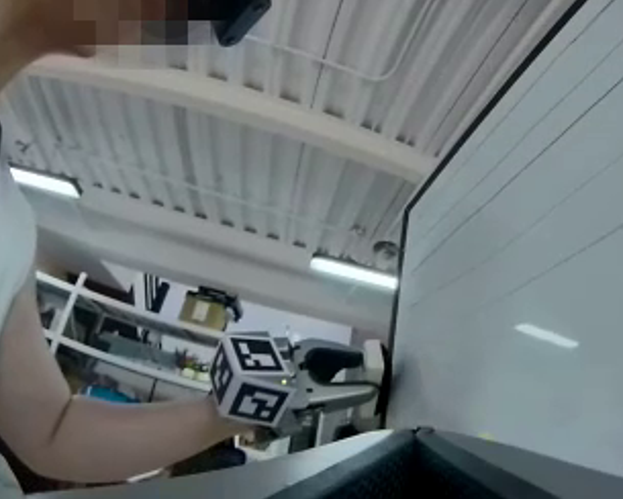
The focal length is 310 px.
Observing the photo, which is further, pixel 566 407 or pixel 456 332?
pixel 456 332

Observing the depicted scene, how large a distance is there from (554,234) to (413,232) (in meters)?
0.37

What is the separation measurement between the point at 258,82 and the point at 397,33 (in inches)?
36.38

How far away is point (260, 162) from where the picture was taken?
2511 mm

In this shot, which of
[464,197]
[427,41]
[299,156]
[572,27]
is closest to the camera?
[572,27]

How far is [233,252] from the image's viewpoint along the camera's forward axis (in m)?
3.49

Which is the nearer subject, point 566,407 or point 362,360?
point 566,407

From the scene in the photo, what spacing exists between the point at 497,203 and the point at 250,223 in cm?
314.3

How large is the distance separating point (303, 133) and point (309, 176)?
0.59 m

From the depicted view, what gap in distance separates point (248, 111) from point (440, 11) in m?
1.22

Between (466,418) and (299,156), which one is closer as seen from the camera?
(466,418)

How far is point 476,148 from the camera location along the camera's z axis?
0.40m

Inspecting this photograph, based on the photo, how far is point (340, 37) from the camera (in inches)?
58.94

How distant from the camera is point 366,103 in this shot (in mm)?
1814

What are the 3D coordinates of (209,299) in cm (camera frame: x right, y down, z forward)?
(-95.8, 45.1, 296.8)

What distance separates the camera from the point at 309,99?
1.92 m

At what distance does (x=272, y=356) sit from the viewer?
35.2 cm

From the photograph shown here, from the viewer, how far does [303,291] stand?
3.62 meters

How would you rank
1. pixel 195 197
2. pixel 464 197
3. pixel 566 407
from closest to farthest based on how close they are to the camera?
pixel 566 407 → pixel 464 197 → pixel 195 197

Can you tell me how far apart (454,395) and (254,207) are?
2.85 meters

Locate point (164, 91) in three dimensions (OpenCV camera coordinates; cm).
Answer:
(-97.5, -97.7, 190.6)

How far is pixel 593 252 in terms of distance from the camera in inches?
6.07

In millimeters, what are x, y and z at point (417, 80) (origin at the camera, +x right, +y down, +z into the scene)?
(538, -962, 1550)
